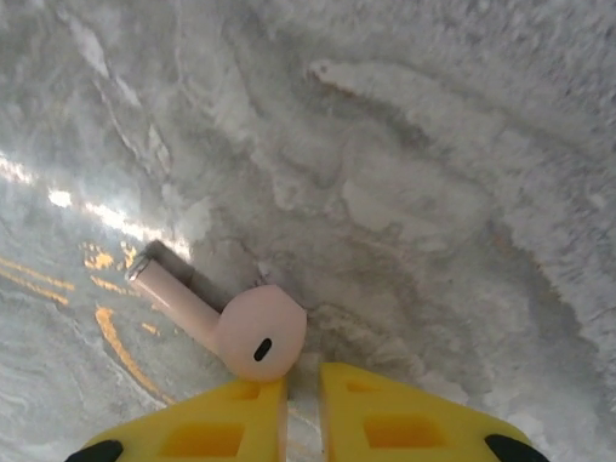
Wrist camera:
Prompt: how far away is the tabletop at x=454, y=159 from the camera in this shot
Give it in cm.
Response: About 7.6 cm.

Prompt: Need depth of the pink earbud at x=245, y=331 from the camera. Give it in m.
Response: About 0.081 m.

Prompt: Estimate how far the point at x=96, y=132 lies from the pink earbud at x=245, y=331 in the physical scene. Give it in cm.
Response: About 4.1 cm.

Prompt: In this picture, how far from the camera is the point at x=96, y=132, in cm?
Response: About 7.5 cm.

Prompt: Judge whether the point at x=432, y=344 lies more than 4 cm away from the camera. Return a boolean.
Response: True

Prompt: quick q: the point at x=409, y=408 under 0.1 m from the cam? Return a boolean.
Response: True

